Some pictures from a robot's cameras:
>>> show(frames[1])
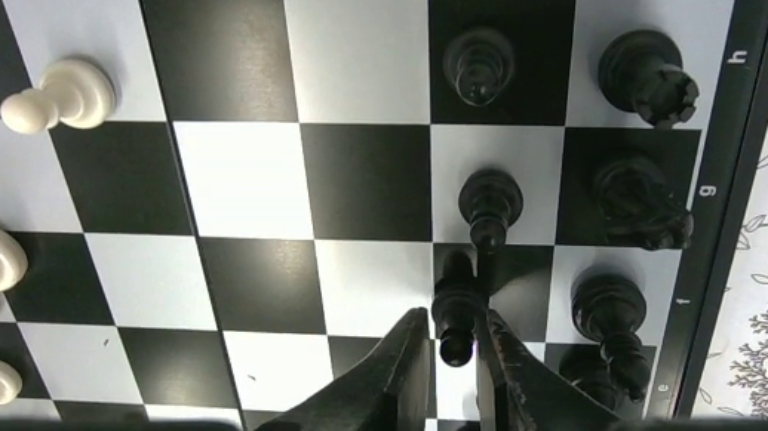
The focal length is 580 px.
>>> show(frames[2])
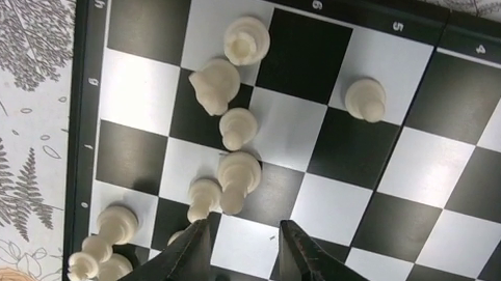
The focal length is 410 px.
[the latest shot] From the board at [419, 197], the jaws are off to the left as seen in the photo.
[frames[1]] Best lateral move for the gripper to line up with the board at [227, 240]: left.
